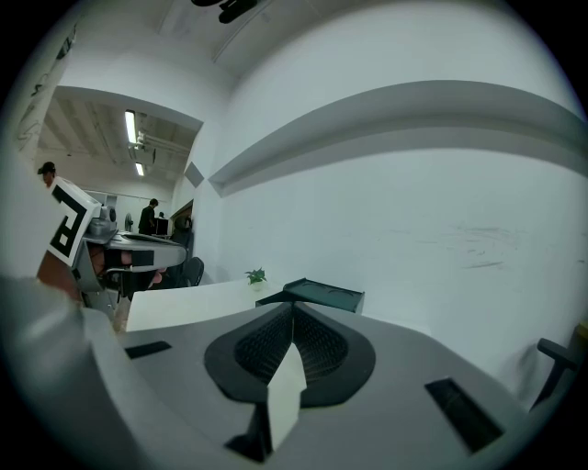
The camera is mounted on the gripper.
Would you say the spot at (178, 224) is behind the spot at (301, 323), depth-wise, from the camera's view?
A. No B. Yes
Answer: B
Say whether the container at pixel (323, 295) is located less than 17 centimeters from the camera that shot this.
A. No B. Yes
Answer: A
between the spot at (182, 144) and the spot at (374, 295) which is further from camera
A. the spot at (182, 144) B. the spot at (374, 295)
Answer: A
